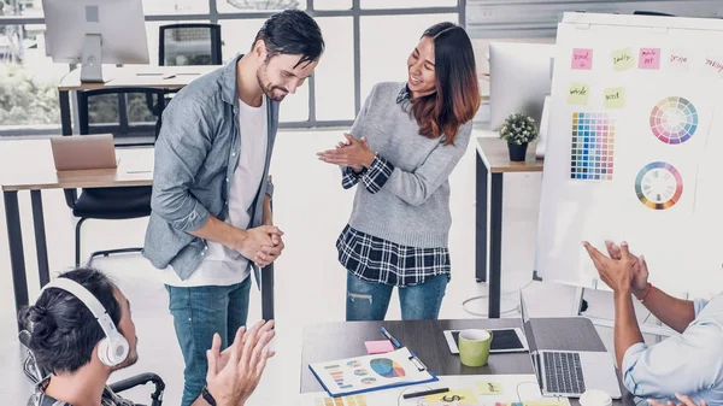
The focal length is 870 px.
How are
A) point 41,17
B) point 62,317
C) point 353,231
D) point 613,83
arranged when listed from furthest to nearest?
point 41,17, point 613,83, point 353,231, point 62,317

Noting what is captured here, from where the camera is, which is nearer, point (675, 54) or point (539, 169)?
point (675, 54)

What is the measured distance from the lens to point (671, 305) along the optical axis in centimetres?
228

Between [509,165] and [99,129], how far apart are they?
8.52ft

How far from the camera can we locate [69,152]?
148 inches

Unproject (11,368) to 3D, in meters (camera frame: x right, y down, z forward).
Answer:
(-1.43, 0.67, 3.53)

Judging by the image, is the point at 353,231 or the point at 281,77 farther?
the point at 353,231

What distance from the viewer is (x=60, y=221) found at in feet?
17.8

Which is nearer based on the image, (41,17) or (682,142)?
(682,142)

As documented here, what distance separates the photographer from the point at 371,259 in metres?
2.61

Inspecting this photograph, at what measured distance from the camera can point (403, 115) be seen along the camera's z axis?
258 cm

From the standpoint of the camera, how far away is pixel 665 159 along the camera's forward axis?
313 cm

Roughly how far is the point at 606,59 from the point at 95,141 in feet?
7.14

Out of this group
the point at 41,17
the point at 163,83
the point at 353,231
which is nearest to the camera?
the point at 353,231

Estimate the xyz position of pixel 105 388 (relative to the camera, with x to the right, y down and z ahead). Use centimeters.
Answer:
(-54, 39, 183)

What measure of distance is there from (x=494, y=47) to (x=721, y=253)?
145 cm

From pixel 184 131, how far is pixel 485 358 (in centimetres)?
93

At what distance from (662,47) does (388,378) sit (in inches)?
68.9

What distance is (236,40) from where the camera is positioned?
7.85 m

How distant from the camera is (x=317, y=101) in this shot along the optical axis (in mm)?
7996

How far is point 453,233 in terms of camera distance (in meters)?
5.27

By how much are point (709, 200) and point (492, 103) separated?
124cm

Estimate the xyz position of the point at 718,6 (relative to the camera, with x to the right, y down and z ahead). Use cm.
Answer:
(323, -177, 782)
